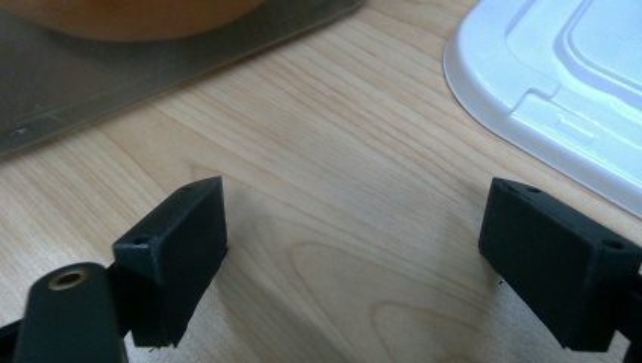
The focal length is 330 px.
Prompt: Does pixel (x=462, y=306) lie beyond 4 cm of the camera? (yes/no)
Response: Yes

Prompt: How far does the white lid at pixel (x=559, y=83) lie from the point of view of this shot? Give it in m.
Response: 0.116 m

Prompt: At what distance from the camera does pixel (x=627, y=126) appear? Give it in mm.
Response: 108 mm

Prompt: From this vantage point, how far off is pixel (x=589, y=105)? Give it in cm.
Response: 11.2 cm

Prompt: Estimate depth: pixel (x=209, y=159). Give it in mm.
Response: 118 mm

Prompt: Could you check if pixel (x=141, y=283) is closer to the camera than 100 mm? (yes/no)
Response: Yes

